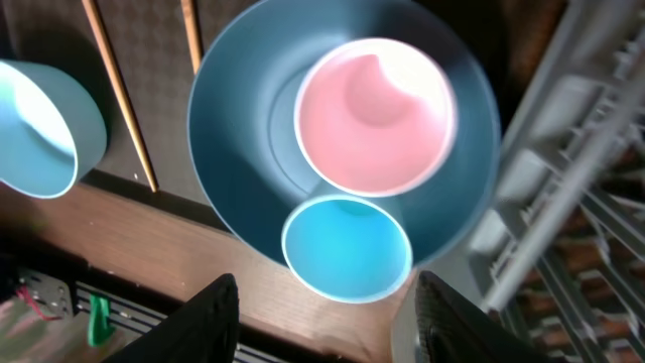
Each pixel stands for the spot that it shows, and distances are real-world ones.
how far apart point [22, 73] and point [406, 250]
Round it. 30 centimetres
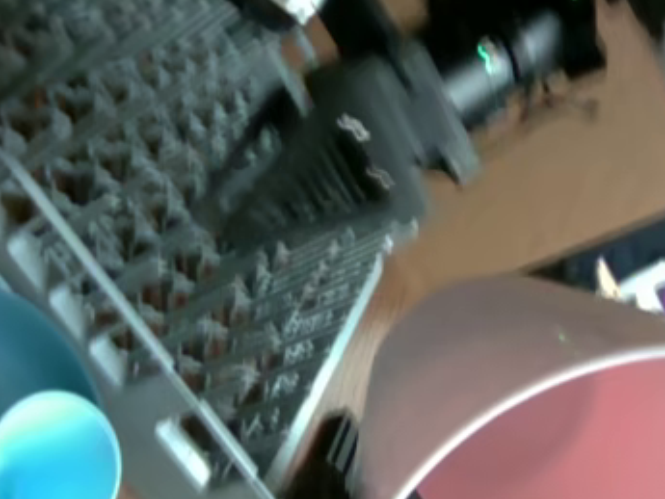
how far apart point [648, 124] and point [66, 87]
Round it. 67 centimetres
